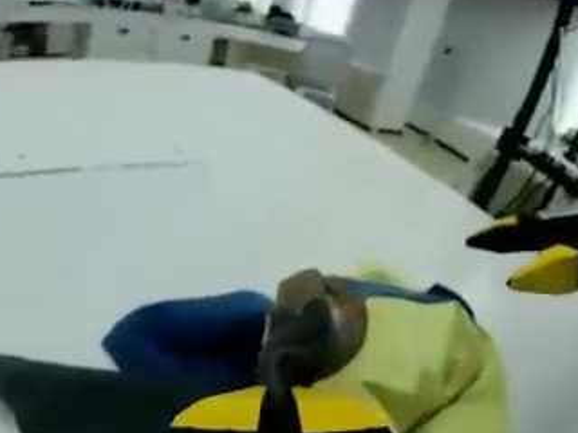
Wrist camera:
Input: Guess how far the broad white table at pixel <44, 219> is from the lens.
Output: 0.28 metres
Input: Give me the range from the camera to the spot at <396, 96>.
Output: 4.34 metres
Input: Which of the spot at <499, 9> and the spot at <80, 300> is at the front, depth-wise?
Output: the spot at <80, 300>
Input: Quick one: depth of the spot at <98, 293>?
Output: 0.23 metres
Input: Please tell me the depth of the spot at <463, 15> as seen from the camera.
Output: 4.24 metres
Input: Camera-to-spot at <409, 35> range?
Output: 3.94 metres
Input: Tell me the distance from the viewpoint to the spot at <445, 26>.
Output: 4.46 metres
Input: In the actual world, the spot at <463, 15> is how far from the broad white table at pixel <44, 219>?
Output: 5.43 metres
